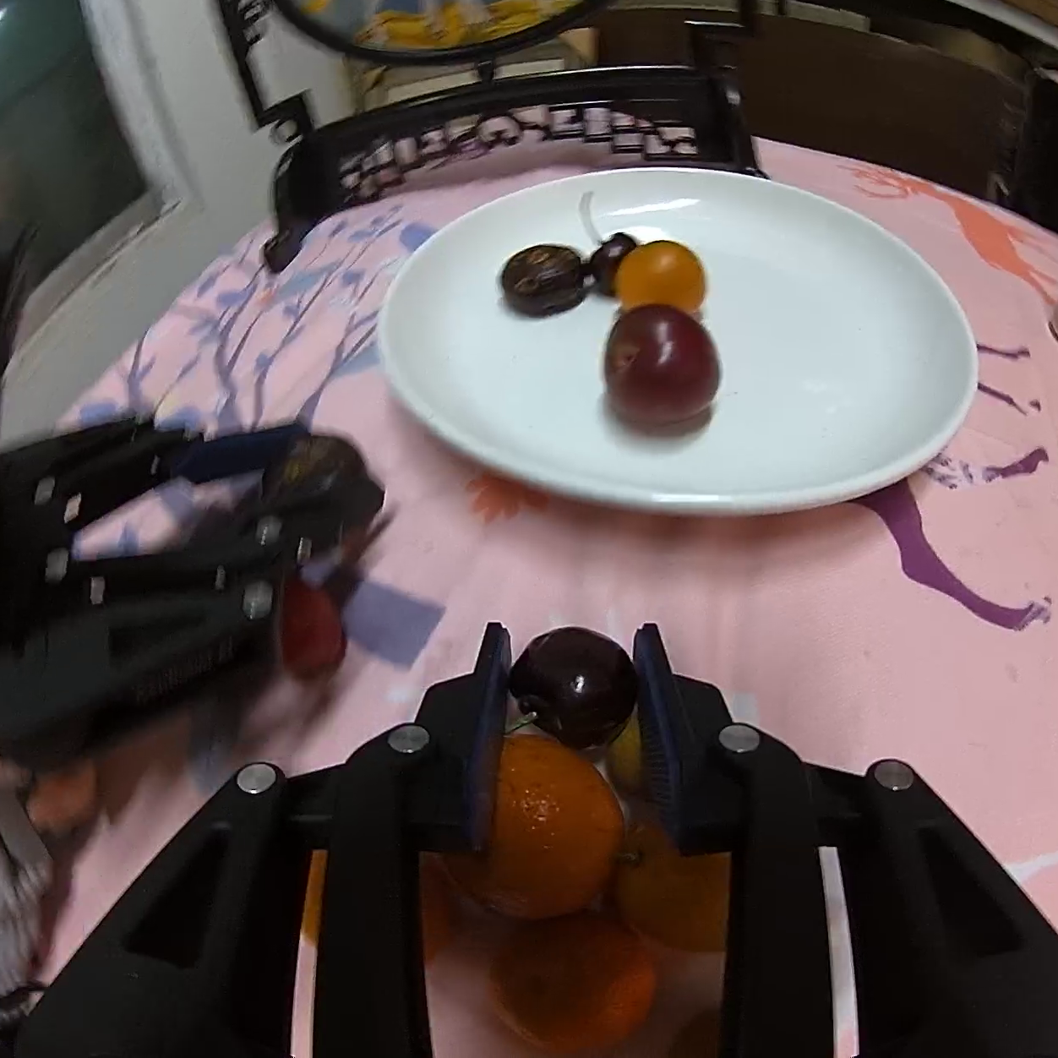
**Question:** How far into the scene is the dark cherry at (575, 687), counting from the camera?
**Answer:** 100 mm.

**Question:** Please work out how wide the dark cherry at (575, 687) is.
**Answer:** 27 mm.

